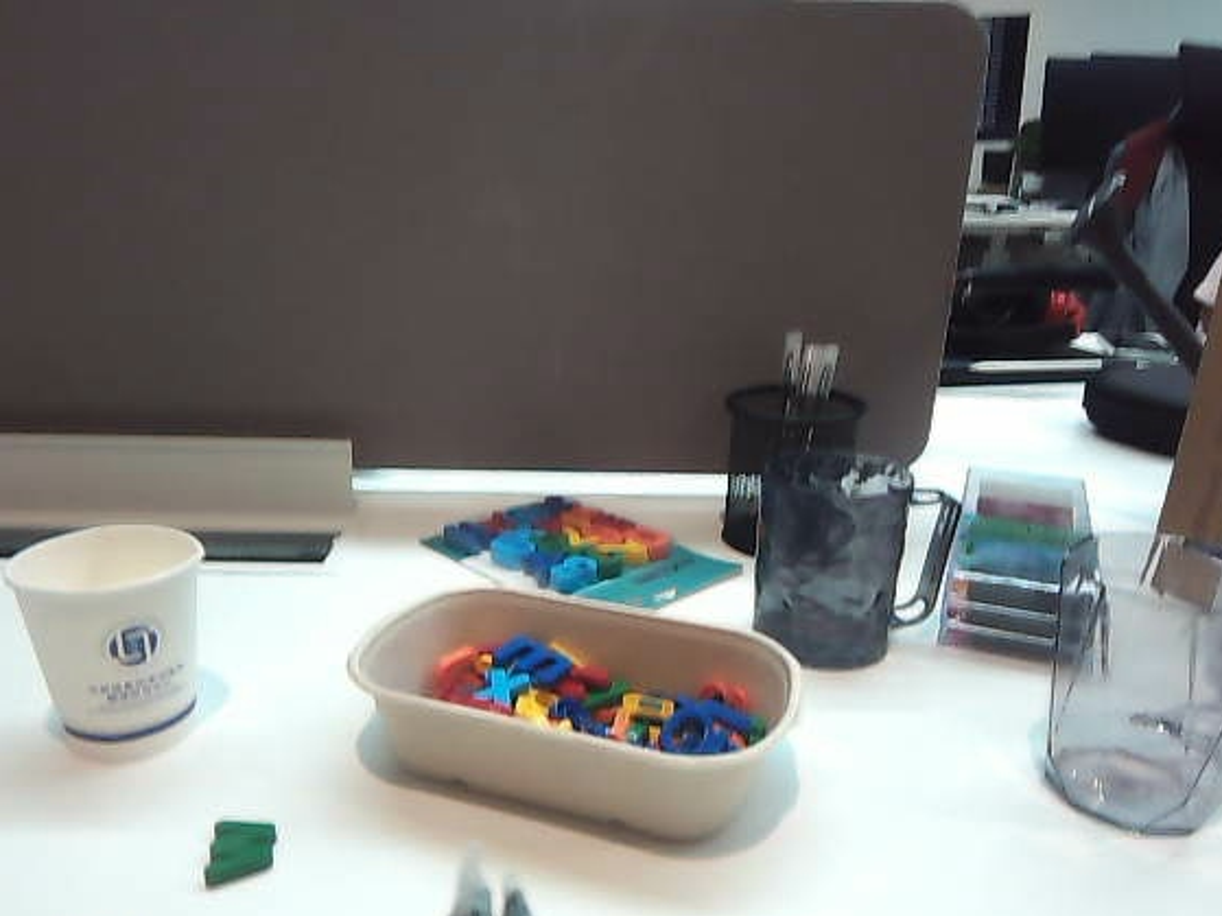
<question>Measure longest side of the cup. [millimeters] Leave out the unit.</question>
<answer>96</answer>
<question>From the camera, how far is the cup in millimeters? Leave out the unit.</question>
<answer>401</answer>
